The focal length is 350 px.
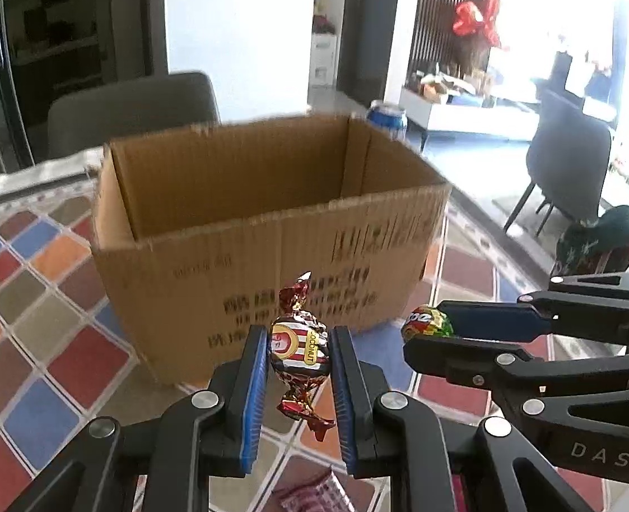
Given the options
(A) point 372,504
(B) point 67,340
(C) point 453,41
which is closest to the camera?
(A) point 372,504

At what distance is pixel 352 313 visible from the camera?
0.269 meters

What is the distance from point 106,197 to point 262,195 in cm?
15.9

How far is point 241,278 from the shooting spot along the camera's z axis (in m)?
0.193

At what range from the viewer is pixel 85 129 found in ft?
1.781

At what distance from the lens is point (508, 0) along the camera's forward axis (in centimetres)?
196.0

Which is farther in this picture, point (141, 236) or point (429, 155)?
point (429, 155)

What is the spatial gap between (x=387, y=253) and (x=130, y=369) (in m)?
0.231

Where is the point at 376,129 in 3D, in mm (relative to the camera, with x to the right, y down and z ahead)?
(56, -112, 290)

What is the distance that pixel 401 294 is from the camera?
0.283 meters

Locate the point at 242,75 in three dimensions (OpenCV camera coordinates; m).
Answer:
(-0.287, -0.738, 1.252)

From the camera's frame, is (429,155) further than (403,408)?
Yes

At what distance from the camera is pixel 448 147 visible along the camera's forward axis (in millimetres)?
2475

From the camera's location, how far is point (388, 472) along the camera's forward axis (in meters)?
0.068

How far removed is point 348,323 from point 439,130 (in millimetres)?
2371

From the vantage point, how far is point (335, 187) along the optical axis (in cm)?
36.1

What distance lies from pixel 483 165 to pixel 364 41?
1.675 meters

